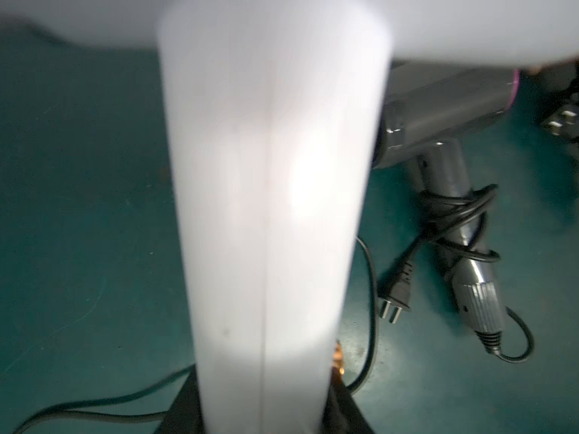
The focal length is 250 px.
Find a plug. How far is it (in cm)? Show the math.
Location: (398, 282)
Endpoints: (393, 323), (404, 262)
Size in pixels = sqrt((404 - 393)**2 + (323 - 262)**2) = 62 px
Actual size ~ 5.6 cm
Distance from the camera = focal length * actual size / size in pixels = 250 * 5.6 / 62 = 22.6 cm
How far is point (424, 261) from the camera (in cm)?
24.9
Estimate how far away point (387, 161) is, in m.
0.20
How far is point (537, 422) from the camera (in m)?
0.26
